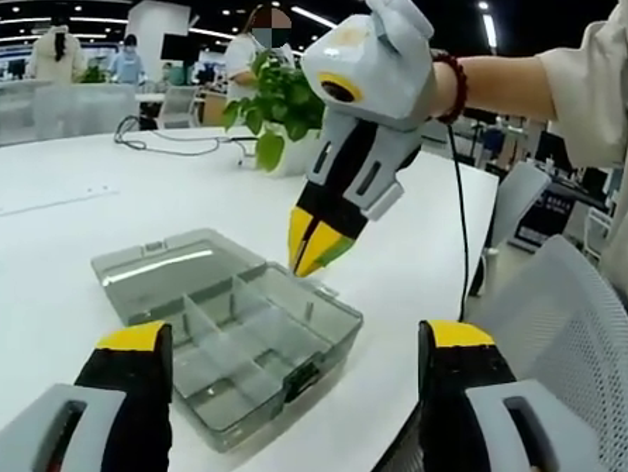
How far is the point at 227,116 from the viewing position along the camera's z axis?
2.130 feet

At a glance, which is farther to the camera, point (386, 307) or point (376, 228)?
point (376, 228)

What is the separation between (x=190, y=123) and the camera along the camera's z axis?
2958 millimetres

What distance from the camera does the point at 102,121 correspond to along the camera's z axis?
2.820ft

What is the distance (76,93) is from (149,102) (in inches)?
82.08

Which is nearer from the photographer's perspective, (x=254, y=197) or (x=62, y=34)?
(x=254, y=197)

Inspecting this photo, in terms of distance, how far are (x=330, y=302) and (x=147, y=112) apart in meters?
3.148

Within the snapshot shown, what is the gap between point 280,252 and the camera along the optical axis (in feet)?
1.368

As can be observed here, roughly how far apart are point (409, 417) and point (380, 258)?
26.9 cm

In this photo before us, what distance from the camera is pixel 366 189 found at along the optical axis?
0.197 m

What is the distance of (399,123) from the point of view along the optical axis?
174mm

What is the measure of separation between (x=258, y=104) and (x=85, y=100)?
2.448ft

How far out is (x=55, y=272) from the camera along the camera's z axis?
249mm

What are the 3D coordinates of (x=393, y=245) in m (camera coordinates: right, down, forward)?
(0.136, 0.019, 0.497)

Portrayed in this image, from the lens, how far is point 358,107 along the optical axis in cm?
17.9

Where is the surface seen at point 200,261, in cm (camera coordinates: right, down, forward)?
(-12.5, 3.1, 31.4)

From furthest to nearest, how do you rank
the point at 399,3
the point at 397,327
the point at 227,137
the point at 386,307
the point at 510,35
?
1. the point at 510,35
2. the point at 227,137
3. the point at 386,307
4. the point at 397,327
5. the point at 399,3

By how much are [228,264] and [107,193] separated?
1.119 feet

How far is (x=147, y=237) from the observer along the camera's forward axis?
0.372 meters

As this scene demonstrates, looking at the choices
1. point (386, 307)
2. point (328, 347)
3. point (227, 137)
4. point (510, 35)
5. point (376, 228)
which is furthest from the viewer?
point (510, 35)

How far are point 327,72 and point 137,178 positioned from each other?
0.563 metres

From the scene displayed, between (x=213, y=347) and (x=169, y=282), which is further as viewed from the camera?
(x=169, y=282)

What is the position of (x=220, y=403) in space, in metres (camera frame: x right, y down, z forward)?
(-0.068, 0.132, 0.195)
